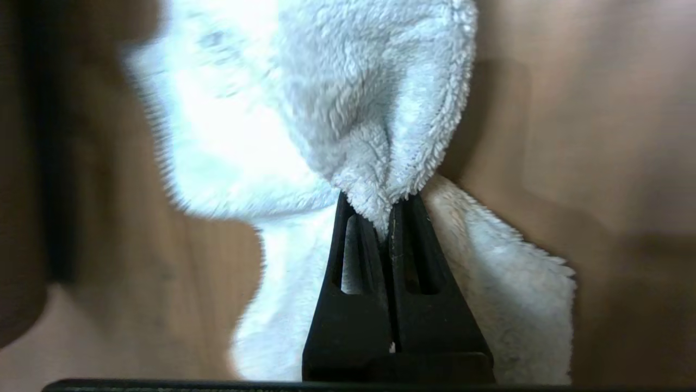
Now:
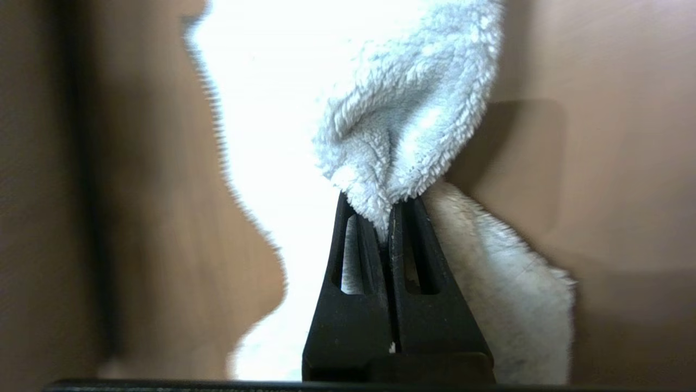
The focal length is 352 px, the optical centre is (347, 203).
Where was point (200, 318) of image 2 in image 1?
[174, 241]
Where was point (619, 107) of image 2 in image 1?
out of view
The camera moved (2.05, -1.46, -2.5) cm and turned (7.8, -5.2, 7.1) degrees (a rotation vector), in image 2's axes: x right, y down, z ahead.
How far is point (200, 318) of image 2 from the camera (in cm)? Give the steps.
Same point in image 1: (174, 241)
Lens distortion: small
Corrected for the turn = (174, 241) rotated by (-7.8, 5.2, -7.1) degrees = (217, 307)
Disparity in x = 217 − 200 = 17 px
Pixels from centre = 217 − 347 = -130 px
Depth = (focal length × move right − pixels from centre × move ahead) ÷ disparity = (352 × 2.05 − (-130) × (-2.5)) ÷ 17 = (721.6 − 325) ÷ 17 = 396.6 ÷ 17 = 23.3 cm
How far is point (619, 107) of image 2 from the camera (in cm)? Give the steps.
Same point in image 1: out of view, so can't triangulate
Depth ≈ 8.6 cm
